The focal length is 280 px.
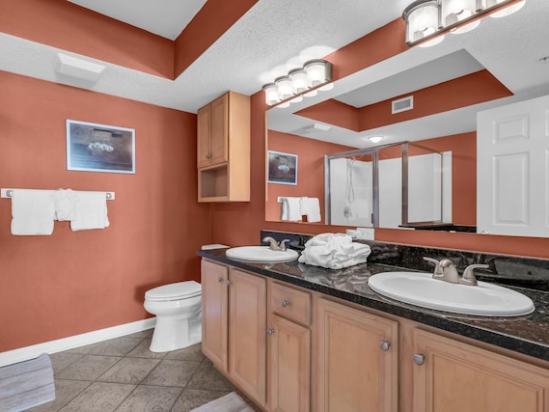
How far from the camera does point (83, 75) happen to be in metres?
2.10

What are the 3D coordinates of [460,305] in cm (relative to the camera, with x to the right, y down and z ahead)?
(56, 30, 85)

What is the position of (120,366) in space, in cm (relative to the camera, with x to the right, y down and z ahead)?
(-117, 121, 213)

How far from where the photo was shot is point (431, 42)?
4.39ft

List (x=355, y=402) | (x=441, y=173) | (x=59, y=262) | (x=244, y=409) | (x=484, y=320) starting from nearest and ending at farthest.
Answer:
(x=484, y=320)
(x=355, y=402)
(x=441, y=173)
(x=244, y=409)
(x=59, y=262)

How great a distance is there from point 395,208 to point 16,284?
280cm

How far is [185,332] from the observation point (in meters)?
2.44

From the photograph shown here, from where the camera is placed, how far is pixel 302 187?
2088mm

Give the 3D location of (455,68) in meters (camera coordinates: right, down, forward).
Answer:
(0.89, -0.67, 1.37)

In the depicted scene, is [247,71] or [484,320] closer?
[484,320]

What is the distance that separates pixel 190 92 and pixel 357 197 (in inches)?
69.1

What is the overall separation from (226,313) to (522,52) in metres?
2.00

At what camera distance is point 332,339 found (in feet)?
3.84

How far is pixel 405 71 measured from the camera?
61.8 inches

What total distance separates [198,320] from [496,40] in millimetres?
2779

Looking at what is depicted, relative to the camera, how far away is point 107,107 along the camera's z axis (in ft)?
8.40

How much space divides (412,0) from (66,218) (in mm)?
2801

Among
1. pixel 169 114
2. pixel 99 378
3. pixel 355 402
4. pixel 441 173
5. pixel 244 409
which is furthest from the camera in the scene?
pixel 169 114

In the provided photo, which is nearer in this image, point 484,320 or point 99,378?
point 484,320

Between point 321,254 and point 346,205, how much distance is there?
0.48 metres

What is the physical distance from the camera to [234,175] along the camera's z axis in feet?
8.09

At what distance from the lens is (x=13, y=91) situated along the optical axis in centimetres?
215
